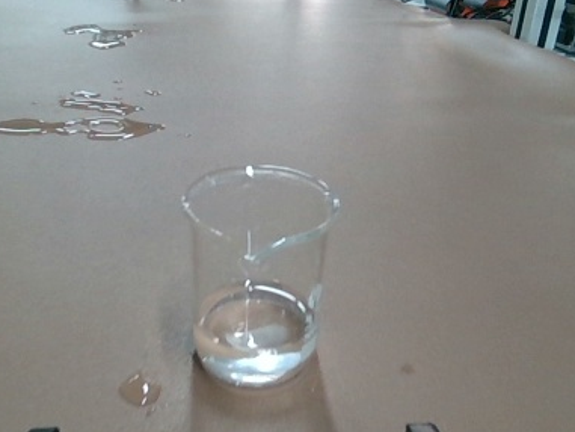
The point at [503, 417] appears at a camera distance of 0.19 m.
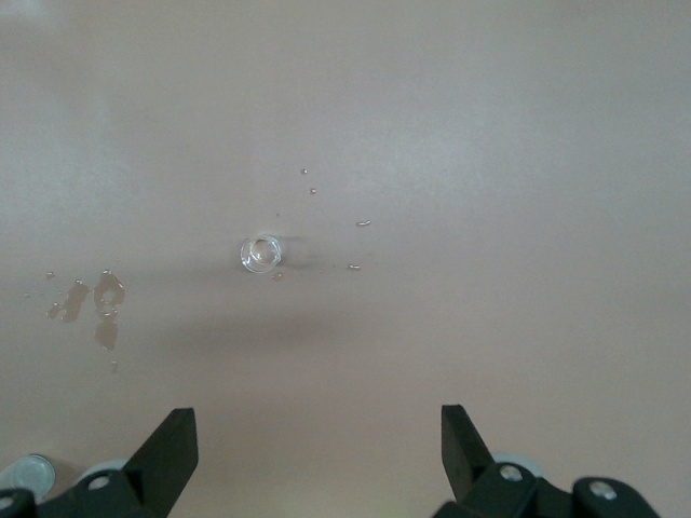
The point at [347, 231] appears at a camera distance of 0.62 m.
